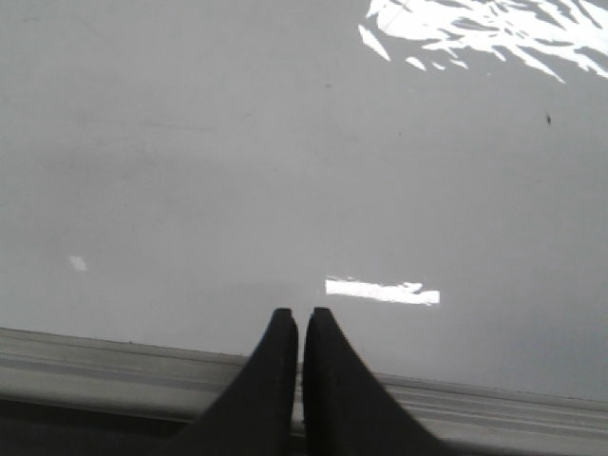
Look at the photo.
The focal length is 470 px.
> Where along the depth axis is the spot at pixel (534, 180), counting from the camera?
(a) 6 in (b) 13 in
(a)
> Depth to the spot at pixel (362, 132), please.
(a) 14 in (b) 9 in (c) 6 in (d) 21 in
(c)
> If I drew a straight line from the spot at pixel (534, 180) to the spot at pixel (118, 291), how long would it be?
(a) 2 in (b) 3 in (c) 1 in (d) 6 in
(d)
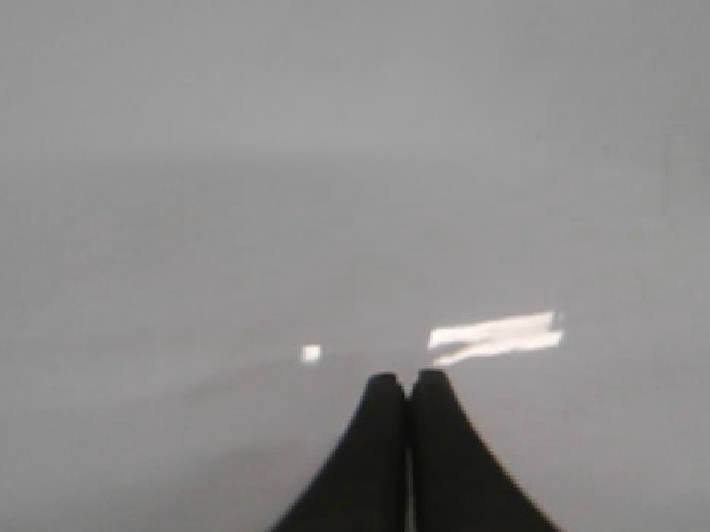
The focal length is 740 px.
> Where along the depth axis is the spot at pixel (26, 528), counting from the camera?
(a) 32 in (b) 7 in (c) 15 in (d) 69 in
(b)
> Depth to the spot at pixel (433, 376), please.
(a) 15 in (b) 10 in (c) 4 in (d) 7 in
(c)
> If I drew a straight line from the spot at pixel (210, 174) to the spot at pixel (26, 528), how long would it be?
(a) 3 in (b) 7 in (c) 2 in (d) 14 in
(a)
